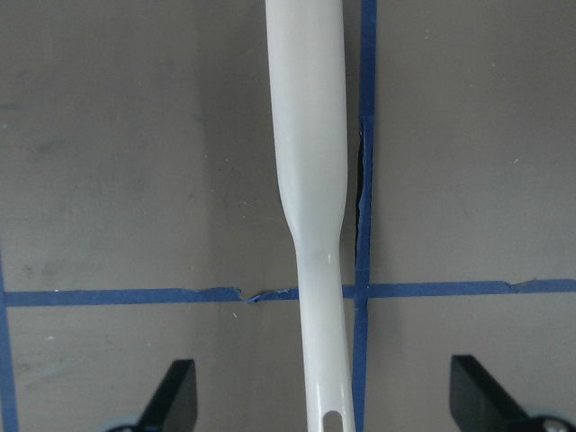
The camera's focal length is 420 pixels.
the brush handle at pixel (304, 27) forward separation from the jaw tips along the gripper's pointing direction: 5.9 cm
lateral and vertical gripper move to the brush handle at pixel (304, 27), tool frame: 0.5 cm to the left, 14.7 cm up
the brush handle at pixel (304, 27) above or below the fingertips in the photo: above
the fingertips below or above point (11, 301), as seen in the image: below
